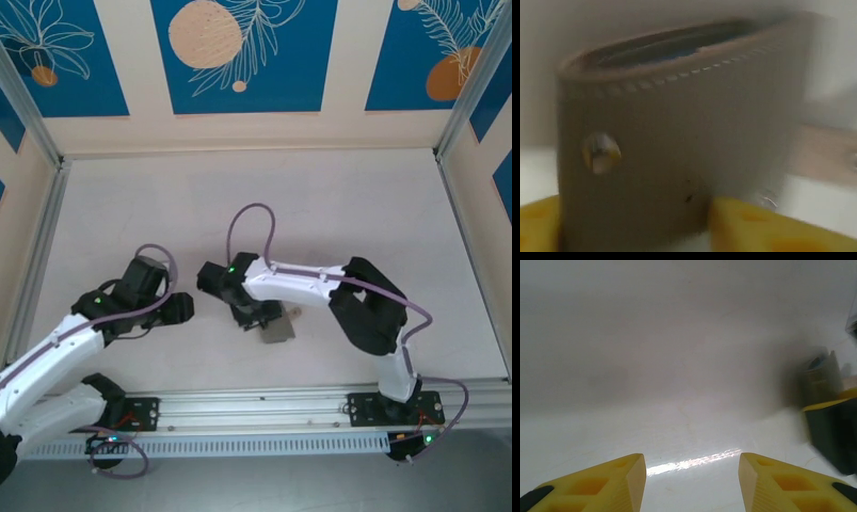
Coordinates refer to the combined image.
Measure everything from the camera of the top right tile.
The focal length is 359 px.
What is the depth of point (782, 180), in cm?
12.9
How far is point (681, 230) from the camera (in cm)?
9.2
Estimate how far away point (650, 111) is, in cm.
7.7
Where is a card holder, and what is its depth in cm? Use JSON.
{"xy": [677, 131], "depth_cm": 8.2}
